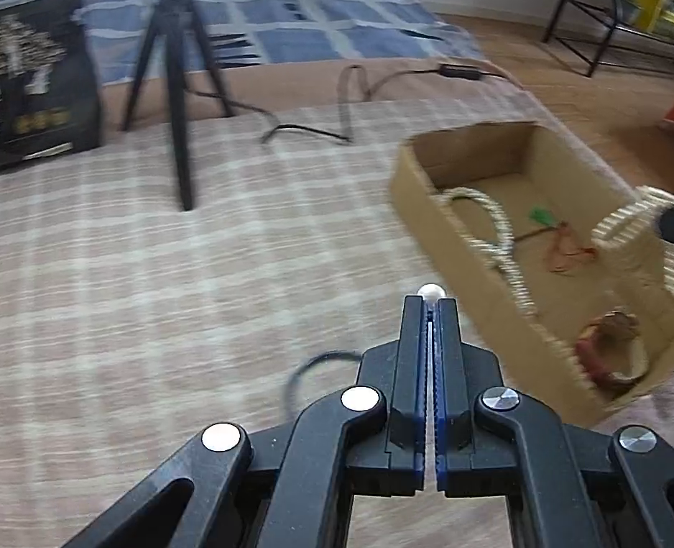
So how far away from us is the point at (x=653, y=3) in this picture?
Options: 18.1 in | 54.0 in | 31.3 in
54.0 in
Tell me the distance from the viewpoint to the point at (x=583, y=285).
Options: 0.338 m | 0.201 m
0.338 m
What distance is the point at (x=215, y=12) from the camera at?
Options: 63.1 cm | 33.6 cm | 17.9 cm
63.1 cm
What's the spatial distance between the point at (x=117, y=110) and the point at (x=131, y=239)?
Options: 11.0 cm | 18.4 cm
18.4 cm
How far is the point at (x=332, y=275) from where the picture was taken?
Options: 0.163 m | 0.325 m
0.325 m
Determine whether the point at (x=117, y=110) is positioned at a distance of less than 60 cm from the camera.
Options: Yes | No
Yes
